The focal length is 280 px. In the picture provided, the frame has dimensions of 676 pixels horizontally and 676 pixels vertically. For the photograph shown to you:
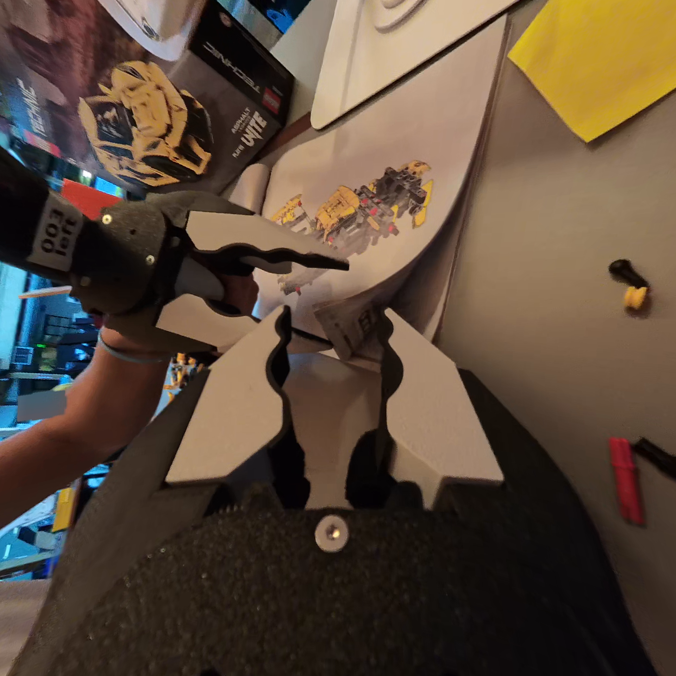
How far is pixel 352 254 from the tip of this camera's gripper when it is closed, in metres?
0.071

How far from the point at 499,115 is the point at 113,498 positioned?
0.683 ft

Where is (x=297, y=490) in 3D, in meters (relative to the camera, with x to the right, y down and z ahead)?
(-0.029, 0.110, 0.204)

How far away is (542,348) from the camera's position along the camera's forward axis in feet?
0.368

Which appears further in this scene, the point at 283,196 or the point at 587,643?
the point at 283,196

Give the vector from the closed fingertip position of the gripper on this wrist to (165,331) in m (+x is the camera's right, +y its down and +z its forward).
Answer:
(-0.099, 0.012, 0.012)

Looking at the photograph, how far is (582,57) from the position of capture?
11.6 cm

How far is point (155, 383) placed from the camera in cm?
32.5

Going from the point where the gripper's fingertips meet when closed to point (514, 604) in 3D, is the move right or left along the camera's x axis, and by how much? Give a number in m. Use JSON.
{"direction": "right", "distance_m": 0.027}

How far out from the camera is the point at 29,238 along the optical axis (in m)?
0.139

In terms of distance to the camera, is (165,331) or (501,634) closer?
(501,634)

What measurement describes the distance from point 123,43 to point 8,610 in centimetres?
59.4

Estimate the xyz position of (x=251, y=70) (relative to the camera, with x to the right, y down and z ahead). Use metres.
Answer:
(-0.093, -0.286, 0.304)

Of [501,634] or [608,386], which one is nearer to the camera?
[501,634]

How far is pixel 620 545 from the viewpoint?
0.088m

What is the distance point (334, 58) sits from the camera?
0.268 metres

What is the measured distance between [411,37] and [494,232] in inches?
6.56

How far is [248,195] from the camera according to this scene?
33.5cm

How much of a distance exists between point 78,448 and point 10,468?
5.6 centimetres

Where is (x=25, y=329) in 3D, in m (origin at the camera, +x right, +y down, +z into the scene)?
(-5.357, -0.142, 4.857)

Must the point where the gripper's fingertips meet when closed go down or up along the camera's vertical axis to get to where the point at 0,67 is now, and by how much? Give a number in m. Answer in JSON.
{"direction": "up", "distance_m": 0.290}

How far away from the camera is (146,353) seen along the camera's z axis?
0.915 ft

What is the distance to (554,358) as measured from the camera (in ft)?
0.358

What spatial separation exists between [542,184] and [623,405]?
0.093 metres

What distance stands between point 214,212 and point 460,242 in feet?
0.472

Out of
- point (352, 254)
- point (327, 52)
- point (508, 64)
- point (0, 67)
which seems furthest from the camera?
point (0, 67)

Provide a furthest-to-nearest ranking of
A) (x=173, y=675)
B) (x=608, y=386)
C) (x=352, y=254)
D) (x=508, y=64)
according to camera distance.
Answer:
(x=352, y=254), (x=508, y=64), (x=608, y=386), (x=173, y=675)
